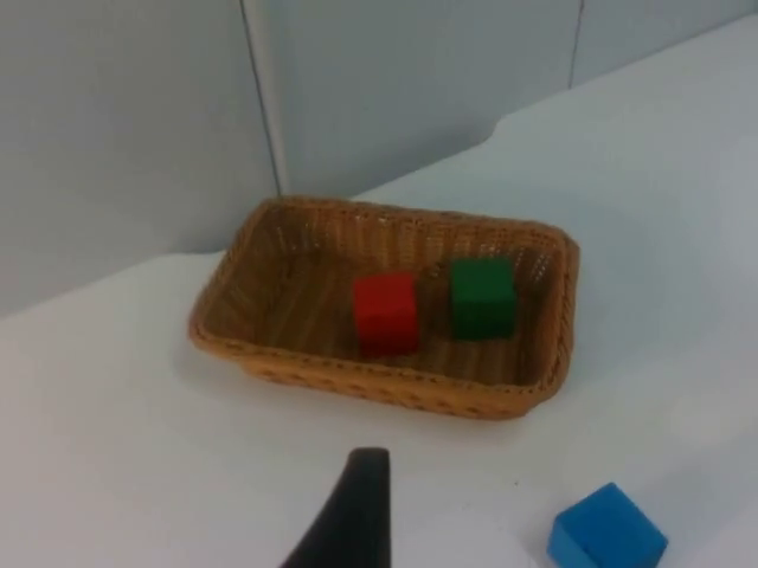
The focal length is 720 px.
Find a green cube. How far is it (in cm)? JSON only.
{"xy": [482, 292], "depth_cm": 57.7}
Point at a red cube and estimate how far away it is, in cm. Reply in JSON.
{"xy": [385, 314], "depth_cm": 56.7}
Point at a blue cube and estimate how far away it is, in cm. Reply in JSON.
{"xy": [604, 531], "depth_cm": 45.2}
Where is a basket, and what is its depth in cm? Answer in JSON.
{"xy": [272, 310], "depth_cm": 64.5}
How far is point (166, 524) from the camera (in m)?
0.521
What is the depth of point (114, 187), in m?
0.646
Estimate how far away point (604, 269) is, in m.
0.683
